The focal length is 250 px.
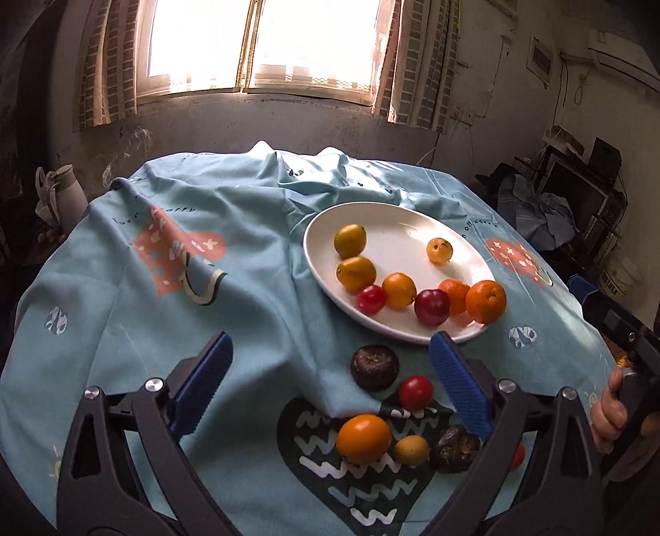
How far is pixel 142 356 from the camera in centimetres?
16.4

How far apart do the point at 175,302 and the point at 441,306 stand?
265 millimetres

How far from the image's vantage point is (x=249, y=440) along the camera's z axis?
14.3 centimetres

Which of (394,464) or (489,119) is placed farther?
(489,119)

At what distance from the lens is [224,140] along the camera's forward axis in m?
0.907

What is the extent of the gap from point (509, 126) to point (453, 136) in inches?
17.08

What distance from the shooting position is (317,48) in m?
0.744

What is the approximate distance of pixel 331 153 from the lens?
589mm

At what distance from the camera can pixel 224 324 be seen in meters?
0.209

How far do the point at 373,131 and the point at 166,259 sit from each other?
1.037 m

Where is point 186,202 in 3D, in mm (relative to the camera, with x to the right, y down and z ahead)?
(-214, -88, 327)

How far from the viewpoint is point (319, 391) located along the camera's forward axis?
0.171m

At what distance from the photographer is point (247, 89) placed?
2.539 feet

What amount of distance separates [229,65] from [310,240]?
0.906m

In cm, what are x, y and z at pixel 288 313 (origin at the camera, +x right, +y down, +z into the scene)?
(-3.7, 4.6, 22.3)

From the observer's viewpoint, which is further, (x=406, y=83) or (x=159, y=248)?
(x=406, y=83)

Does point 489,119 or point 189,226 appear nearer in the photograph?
point 189,226

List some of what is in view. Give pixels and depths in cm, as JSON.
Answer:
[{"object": "red tomato", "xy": [416, 393], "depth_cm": 17.4}, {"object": "blue cloth", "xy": [124, 330], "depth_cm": 17.4}, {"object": "dark wrinkly fruit", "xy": [374, 366], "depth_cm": 19.1}]
